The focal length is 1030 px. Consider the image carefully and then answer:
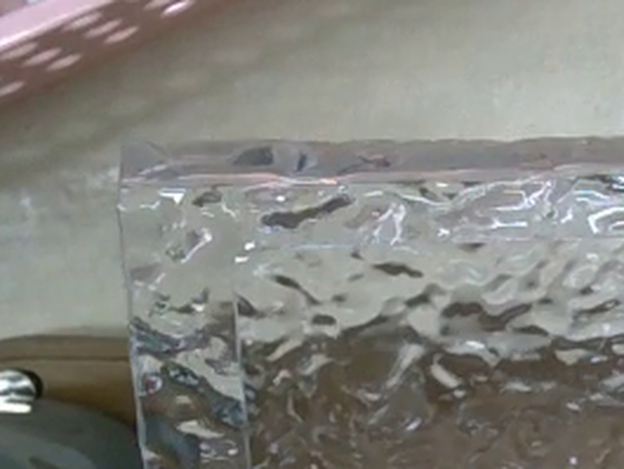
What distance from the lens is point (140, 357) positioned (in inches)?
4.74

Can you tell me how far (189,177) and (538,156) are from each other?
1.54 inches

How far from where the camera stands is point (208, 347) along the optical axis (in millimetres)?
120

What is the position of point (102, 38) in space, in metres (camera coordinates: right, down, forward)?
(-0.045, -0.044, 0.263)

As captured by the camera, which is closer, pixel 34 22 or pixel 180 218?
pixel 180 218

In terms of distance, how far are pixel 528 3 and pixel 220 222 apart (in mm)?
188

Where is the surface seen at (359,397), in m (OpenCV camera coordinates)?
(0.006, 0.019, 0.121)

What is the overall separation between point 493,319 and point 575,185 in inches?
0.73

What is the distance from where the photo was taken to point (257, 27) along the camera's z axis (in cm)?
28.9

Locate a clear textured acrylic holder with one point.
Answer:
[530, 340]

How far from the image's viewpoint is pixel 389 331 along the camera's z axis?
0.392 feet

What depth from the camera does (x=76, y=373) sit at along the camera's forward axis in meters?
0.270

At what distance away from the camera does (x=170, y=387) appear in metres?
0.121

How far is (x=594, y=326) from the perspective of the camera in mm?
119

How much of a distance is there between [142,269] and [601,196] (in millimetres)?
51

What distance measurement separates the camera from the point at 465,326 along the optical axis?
0.392ft
